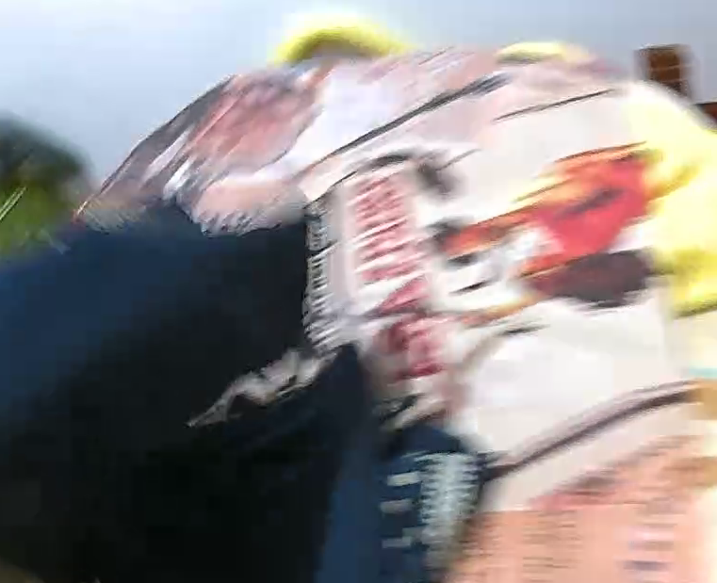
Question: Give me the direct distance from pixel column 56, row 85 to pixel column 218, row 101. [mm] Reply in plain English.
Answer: The distance separating pixel column 56, row 85 and pixel column 218, row 101 is roughly 1109 millimetres.

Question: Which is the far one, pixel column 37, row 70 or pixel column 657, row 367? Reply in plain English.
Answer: Between pixel column 37, row 70 and pixel column 657, row 367, the object deeper in the scene is pixel column 37, row 70.

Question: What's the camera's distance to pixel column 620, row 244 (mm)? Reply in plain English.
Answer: From the lens, pixel column 620, row 244 is about 362 millimetres away.

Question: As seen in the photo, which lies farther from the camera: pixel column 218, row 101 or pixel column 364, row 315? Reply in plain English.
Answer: Checking pixel column 218, row 101 against pixel column 364, row 315, the farther from the camera turns out to be pixel column 218, row 101.

